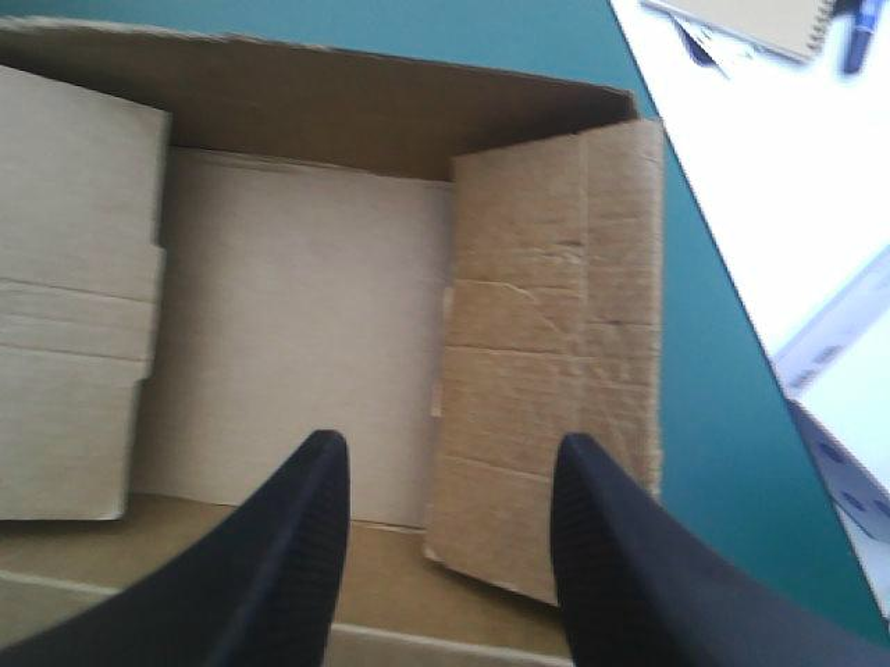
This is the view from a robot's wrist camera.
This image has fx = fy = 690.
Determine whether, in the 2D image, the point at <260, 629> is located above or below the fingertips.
Below
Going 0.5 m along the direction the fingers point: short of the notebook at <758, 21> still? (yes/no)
No
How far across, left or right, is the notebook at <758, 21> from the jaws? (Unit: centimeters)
right by 19.2
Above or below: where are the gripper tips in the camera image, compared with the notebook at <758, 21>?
Below
